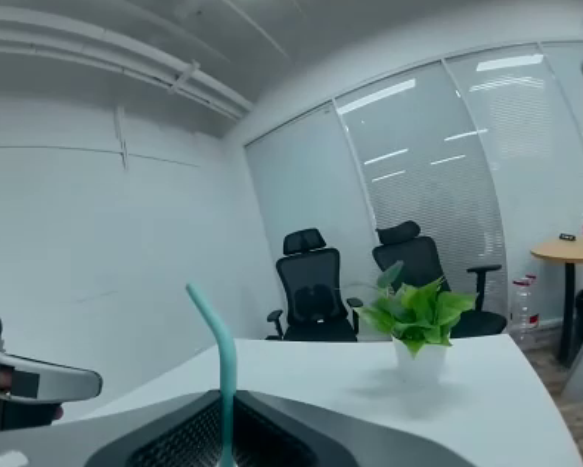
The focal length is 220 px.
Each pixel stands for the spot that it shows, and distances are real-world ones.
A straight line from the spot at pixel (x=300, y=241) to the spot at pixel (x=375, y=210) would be 0.7 m long.
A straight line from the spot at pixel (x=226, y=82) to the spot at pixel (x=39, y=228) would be 2.7 m long.
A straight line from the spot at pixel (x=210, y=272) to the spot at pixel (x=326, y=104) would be 2.0 m long.
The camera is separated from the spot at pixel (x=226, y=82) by 2.6 m.
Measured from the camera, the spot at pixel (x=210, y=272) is 1.9 m away.
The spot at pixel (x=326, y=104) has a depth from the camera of 2.2 m.
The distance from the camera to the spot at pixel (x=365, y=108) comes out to 2.0 m.
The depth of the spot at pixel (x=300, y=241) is 1.9 m.
